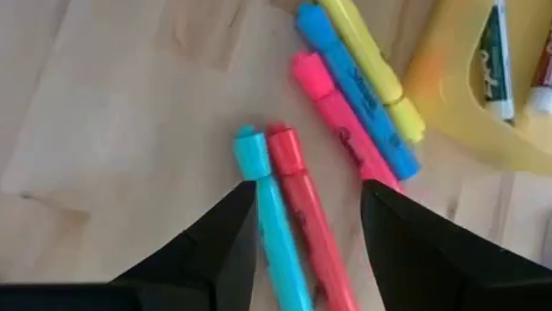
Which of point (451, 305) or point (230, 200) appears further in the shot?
point (230, 200)

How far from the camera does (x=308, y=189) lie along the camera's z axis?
8.91 inches

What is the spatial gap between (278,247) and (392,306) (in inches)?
5.27

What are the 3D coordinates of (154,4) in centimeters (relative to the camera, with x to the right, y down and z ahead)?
(-6.6, -8.3, 21.0)

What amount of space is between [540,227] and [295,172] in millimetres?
202

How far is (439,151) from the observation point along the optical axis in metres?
0.262

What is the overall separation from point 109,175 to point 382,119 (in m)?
0.156

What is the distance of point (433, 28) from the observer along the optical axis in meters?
0.253

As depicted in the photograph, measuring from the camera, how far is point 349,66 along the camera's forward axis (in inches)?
8.84

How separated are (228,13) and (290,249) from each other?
13.9 cm

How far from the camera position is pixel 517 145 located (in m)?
0.217

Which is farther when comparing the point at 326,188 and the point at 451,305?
the point at 326,188

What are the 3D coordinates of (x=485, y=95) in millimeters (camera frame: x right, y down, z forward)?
(145, -42, 265)

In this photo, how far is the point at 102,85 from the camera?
202 millimetres

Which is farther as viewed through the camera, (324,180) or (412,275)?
(324,180)

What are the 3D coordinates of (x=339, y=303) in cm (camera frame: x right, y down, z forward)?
(3.7, 8.5, 22.9)

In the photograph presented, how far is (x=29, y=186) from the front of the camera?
193 mm

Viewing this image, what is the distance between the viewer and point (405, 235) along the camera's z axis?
0.079 metres

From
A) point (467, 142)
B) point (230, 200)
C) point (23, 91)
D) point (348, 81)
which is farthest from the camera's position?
point (467, 142)

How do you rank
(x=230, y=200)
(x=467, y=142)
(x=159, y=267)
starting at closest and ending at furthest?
(x=159, y=267), (x=230, y=200), (x=467, y=142)

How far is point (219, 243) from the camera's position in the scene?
0.229 feet

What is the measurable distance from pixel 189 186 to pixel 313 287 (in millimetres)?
97
